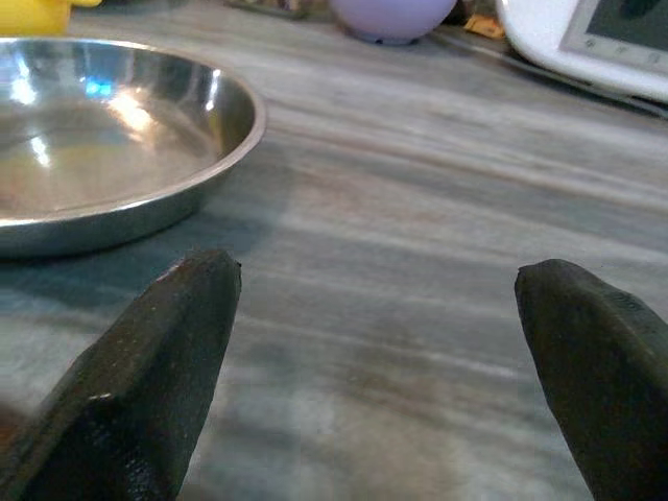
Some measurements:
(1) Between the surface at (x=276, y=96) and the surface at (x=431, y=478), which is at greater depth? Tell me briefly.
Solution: The surface at (x=276, y=96) is deeper.
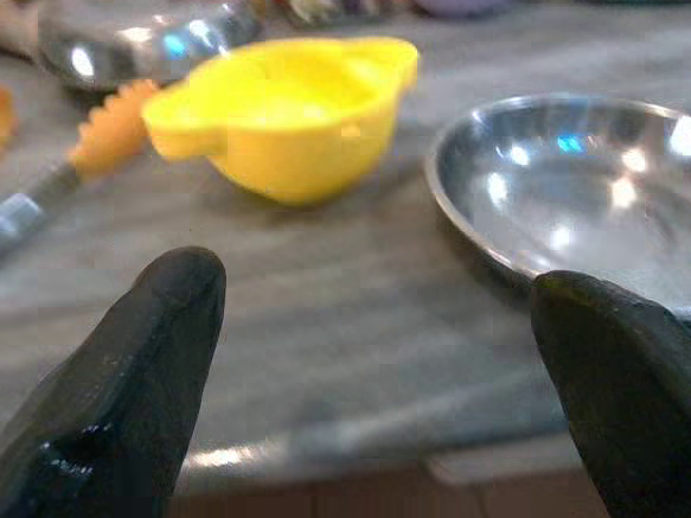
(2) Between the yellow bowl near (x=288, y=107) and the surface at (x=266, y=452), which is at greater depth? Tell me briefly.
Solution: The yellow bowl near (x=288, y=107) is deeper.
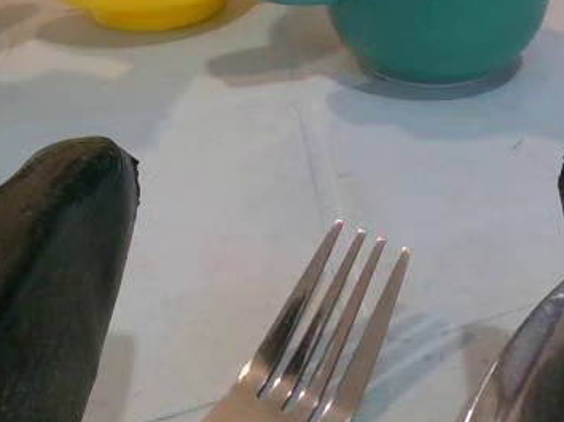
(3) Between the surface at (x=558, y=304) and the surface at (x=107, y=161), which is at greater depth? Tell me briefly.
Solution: The surface at (x=558, y=304) is deeper.
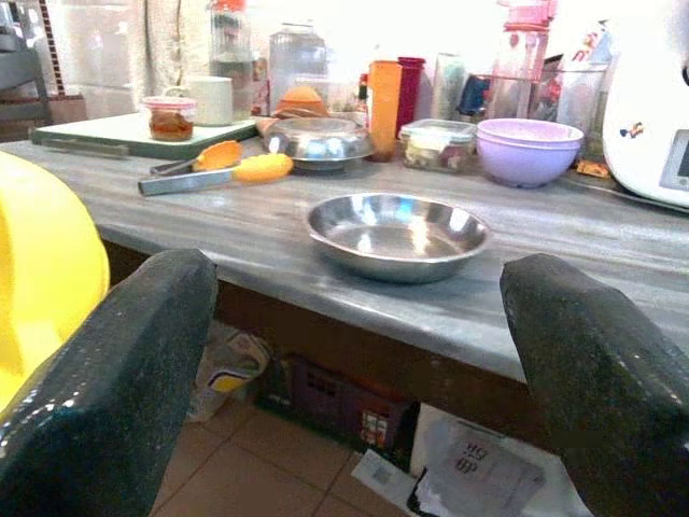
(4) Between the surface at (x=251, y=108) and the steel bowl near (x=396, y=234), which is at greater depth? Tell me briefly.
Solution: The surface at (x=251, y=108) is deeper.
